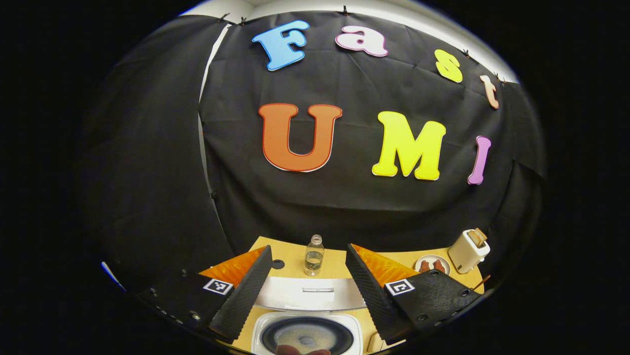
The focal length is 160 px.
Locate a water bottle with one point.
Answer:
(313, 256)

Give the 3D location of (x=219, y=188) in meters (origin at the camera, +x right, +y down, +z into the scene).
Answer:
(-0.438, 0.057, 0.647)

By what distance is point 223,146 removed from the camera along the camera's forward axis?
571 mm

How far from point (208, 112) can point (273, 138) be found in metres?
0.336

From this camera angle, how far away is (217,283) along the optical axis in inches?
2.34

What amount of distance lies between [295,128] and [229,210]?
52.9cm

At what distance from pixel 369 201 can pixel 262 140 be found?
49.9 cm

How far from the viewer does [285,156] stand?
0.588 metres

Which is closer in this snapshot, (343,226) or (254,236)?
(343,226)

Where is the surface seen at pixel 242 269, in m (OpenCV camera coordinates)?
(-0.053, 0.076, 0.090)

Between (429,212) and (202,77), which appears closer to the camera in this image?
(202,77)

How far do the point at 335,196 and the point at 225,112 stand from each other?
59.4cm

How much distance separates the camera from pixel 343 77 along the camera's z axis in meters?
0.479

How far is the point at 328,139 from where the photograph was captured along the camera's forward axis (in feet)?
1.839

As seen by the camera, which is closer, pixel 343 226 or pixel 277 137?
pixel 277 137

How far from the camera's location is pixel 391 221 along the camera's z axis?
2.077 feet

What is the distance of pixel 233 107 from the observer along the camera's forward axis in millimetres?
524

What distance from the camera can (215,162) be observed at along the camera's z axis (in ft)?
1.970
